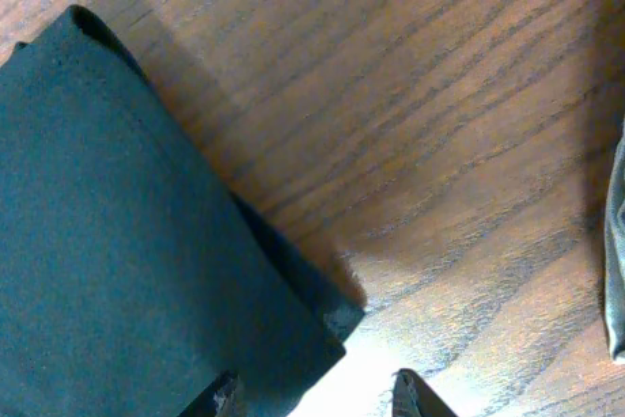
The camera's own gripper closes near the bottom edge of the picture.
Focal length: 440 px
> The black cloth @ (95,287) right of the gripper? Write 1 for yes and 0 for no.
0
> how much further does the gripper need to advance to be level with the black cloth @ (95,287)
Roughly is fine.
About 2 inches.
